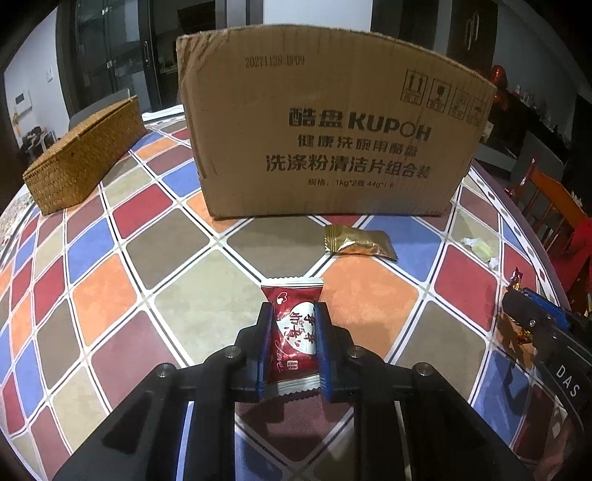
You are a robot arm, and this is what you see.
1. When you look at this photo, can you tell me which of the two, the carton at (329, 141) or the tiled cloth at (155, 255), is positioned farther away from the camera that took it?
the tiled cloth
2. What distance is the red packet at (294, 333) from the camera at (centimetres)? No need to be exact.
10cm
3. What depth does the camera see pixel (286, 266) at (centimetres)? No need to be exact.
16cm
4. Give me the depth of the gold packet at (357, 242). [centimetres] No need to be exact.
16cm
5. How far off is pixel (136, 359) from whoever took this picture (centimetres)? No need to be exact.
11cm
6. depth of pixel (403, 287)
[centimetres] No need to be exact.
15cm
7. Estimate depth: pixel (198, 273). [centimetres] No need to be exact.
16cm
